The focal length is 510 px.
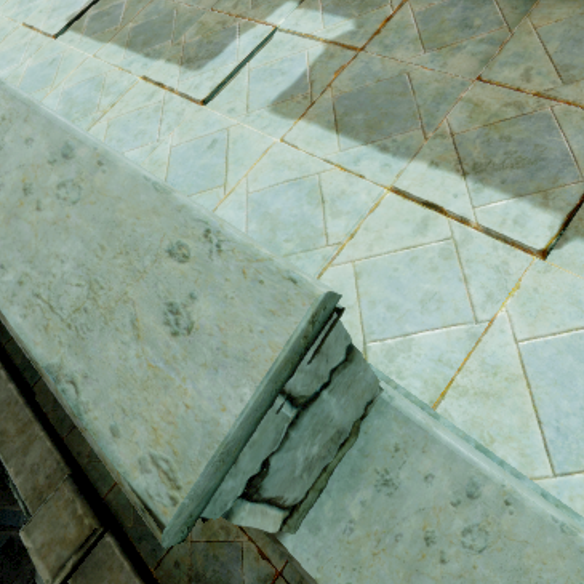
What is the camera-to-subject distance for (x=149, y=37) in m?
4.43

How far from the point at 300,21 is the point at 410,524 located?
140 inches

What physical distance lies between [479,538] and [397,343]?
1.01 metres

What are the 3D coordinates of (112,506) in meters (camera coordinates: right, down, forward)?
(-2.60, 3.01, 7.79)

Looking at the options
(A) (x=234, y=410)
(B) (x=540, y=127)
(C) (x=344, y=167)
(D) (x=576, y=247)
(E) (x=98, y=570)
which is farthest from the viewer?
(E) (x=98, y=570)

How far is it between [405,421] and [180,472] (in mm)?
858

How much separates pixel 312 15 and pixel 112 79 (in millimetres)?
1861

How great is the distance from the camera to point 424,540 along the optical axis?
167cm

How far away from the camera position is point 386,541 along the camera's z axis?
5.61 feet

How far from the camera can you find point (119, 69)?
4318 mm

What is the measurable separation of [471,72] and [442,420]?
211 cm

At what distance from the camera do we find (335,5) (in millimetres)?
3765

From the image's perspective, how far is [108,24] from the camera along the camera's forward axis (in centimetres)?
483

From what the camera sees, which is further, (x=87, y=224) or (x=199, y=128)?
(x=199, y=128)

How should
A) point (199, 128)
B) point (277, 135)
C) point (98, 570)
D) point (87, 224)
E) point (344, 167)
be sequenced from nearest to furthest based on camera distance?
1. point (87, 224)
2. point (344, 167)
3. point (277, 135)
4. point (199, 128)
5. point (98, 570)

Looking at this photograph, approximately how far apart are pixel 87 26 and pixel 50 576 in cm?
651

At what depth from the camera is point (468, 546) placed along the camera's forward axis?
1.62 meters

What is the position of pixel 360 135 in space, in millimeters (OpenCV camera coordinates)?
(428, -994, 3121)

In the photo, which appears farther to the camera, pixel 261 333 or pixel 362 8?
pixel 362 8

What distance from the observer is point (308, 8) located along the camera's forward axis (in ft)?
12.7

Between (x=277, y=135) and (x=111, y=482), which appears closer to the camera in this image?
(x=277, y=135)

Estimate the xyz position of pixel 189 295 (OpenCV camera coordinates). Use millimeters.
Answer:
(-260, 1, 1290)

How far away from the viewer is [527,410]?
2.21m
